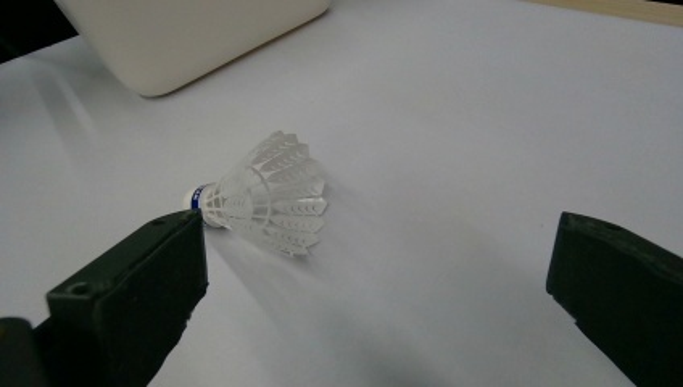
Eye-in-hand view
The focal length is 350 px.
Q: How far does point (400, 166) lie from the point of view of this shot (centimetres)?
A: about 21.6 centimetres
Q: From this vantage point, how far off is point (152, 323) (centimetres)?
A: about 6.8 centimetres
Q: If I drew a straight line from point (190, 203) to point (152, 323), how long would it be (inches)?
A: about 5.3 inches
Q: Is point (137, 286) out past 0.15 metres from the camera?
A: no
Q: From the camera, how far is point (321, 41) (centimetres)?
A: about 34.6 centimetres
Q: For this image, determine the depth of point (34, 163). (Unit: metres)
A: about 0.291 metres
